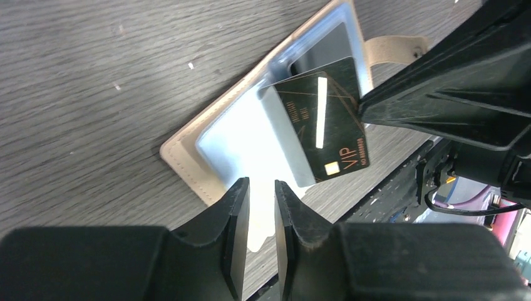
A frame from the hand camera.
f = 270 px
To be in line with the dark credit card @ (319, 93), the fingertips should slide 0.033 meters to the right.
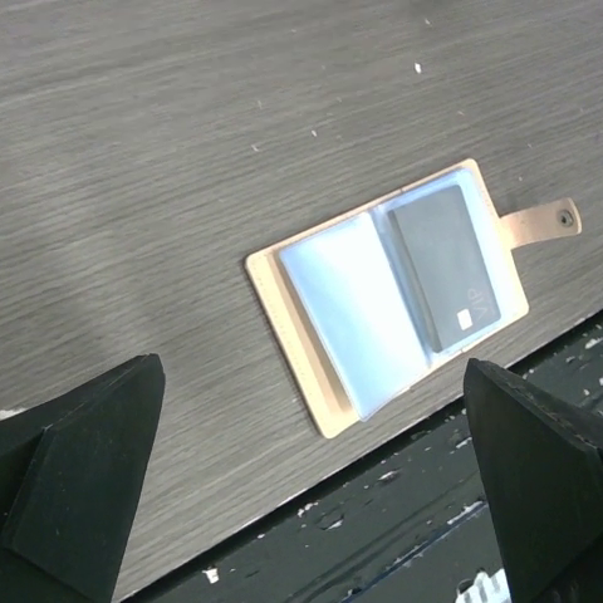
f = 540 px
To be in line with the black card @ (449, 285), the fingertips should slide 0.077 meters to the right.
